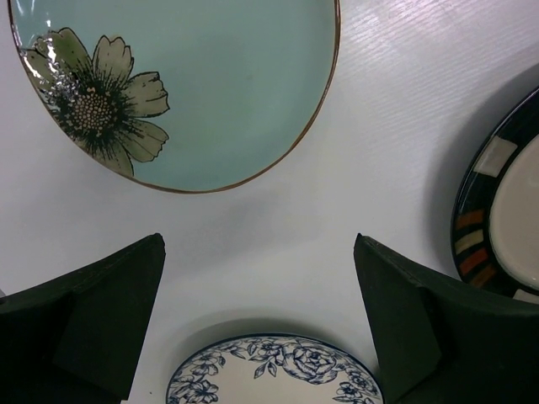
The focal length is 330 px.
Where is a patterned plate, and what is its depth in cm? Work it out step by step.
Location: (268, 368)
Edge pixels: (178, 369), (365, 369)
Size in pixels = 365 - 178 = 187 px
True size ≈ 17.4 cm
Depth = focal length · true size / size in pixels = 330 · 17.4 / 187 = 30.7 cm
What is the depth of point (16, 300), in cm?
7.7
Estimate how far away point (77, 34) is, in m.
0.217
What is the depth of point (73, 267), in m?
0.294
